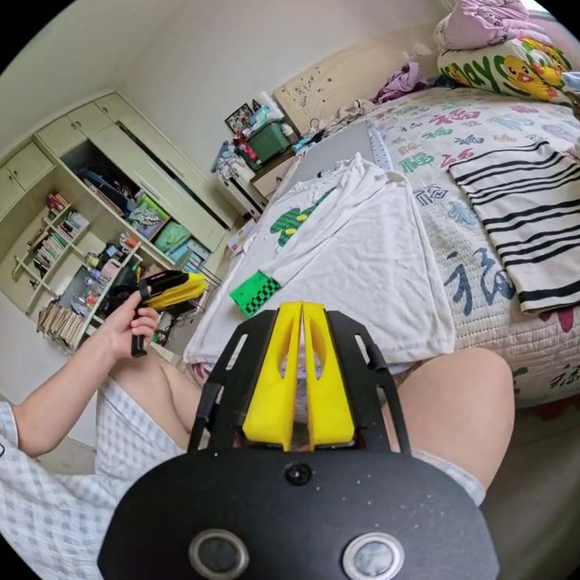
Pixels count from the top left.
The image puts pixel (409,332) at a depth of 23.9 centimetres.
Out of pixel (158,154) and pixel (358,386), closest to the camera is pixel (358,386).
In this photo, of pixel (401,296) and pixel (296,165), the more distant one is pixel (296,165).
